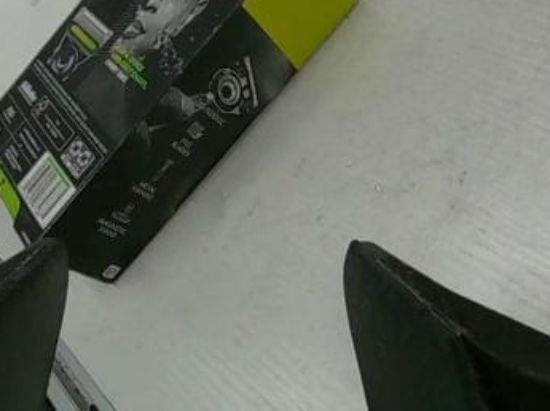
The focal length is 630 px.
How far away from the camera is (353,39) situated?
28.6 cm

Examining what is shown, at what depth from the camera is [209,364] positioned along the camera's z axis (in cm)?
26.3

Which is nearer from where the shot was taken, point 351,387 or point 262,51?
point 351,387

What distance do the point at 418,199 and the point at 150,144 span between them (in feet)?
0.363

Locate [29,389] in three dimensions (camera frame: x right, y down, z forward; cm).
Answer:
(-4.7, 3.5, 11.8)

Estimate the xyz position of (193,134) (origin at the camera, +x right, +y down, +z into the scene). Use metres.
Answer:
(-0.036, -0.031, 0.274)

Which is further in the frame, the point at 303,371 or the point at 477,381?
the point at 303,371

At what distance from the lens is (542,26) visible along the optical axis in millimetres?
247

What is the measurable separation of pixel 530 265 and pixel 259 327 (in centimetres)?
10.3

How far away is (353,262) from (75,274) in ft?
0.687

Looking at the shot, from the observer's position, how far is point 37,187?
0.880 feet

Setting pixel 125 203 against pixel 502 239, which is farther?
pixel 125 203

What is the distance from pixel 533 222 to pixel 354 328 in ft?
0.356

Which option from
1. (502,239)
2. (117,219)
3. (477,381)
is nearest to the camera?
(477,381)

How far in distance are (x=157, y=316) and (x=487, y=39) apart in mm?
183

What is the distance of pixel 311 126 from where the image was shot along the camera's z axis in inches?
11.02

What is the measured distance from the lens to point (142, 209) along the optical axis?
28.2 cm

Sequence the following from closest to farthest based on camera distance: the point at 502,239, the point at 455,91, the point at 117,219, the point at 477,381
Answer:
the point at 477,381 < the point at 502,239 < the point at 455,91 < the point at 117,219

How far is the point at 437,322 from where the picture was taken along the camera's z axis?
95mm

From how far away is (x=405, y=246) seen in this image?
0.796 ft

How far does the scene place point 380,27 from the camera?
281 mm

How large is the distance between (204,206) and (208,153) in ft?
0.082

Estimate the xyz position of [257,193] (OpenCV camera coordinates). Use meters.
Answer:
(-0.008, -0.006, 0.282)
